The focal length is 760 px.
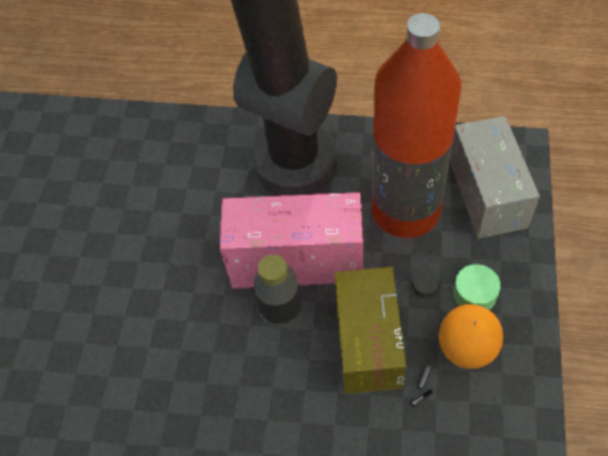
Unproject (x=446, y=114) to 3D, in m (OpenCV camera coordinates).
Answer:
(0.142, -0.113, 0.747)

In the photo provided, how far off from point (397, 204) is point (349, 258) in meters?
0.086

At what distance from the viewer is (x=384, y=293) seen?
2.700 ft

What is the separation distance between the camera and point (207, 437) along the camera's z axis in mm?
824

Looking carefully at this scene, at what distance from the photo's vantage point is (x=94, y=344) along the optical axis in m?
0.890

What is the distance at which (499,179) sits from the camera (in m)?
0.885

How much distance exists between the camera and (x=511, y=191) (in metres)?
0.875

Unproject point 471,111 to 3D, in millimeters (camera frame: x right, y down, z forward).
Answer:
(412, -286, 1839)

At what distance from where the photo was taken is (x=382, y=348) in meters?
0.790

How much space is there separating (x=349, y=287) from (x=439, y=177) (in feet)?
0.526

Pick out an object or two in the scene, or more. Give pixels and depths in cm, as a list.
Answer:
- bottle (277, 293): 81.6 cm
- box (292, 235): 83.6 cm

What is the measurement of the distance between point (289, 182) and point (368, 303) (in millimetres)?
208

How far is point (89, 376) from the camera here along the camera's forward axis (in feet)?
2.855

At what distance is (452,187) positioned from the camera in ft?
3.184
